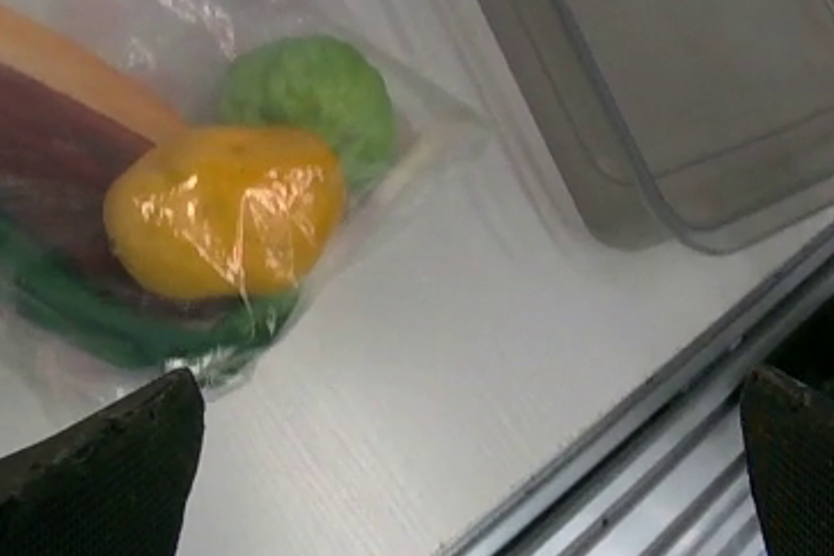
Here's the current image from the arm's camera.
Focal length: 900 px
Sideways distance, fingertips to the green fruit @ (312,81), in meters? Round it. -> Best guess: 0.07 meters left.
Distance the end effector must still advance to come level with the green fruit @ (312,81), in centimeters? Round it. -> The green fruit @ (312,81) is 22 centimeters ahead.
